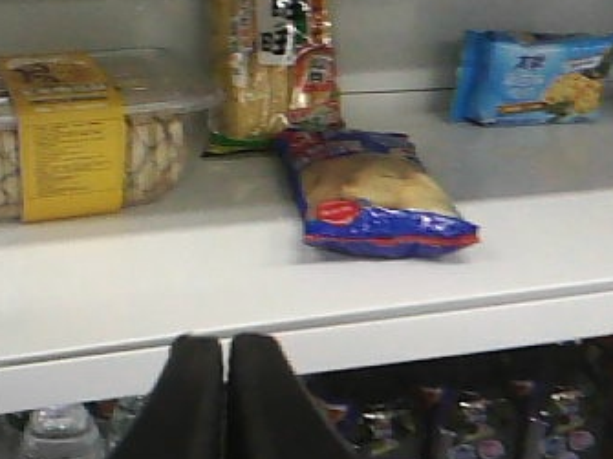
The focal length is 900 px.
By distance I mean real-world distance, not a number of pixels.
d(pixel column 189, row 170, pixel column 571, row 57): 38.7 centimetres.
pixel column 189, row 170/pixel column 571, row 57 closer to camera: Pixel column 189, row 170.
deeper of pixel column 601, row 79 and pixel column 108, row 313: Pixel column 601, row 79.
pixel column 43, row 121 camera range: 60.0 centimetres.
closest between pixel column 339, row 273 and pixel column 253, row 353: Pixel column 253, row 353.
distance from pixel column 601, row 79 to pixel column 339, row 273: 42.2 centimetres.
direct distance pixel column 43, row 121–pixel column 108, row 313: 14.3 centimetres.
